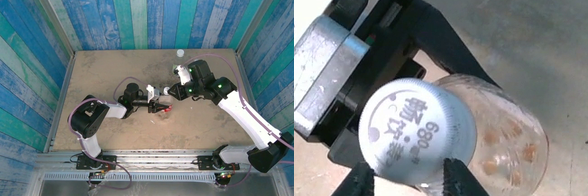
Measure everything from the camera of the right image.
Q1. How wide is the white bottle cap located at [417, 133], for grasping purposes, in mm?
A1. approximately 34 millimeters

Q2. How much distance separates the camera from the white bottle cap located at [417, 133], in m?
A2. approximately 0.098 meters

